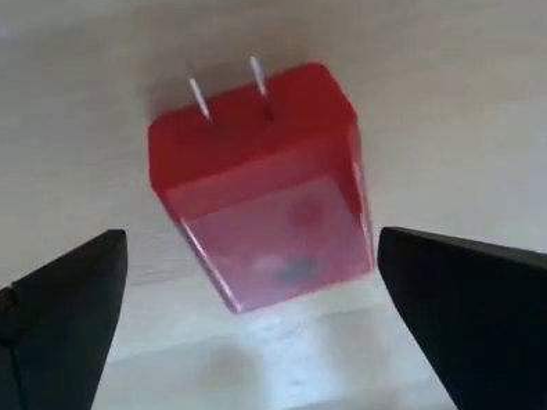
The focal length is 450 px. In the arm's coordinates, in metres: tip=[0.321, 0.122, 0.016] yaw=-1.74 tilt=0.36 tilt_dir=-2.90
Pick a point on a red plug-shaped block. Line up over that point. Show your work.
Red plug-shaped block: at (254, 154)
Where the gripper would land: (261, 249)
Error right in the picture ~ -0.003 m
Error up in the picture ~ 0.027 m
Picture right, in the arm's axes = (cos(yaw), sin(yaw)) = (cos(-1.74), sin(-1.74)) = (-0.168, -0.986)
Picture up, in the arm's axes = (-sin(yaw), cos(yaw)) = (0.986, -0.168)
Move = error right * picture right + error up * picture up = -0.003 * (-0.168, -0.986) + 0.027 * (0.986, -0.168) = (0.027, -0.002) m
New position = tip + move = (0.321, 0.122) + (0.027, -0.002) = (0.348, 0.120) m
Distance to move = sqrt(0.027**2 + (-0.002)**2) = 0.027 m
Lined up before the move (within 0.02 m)? 0.027 >= 0.02, so no
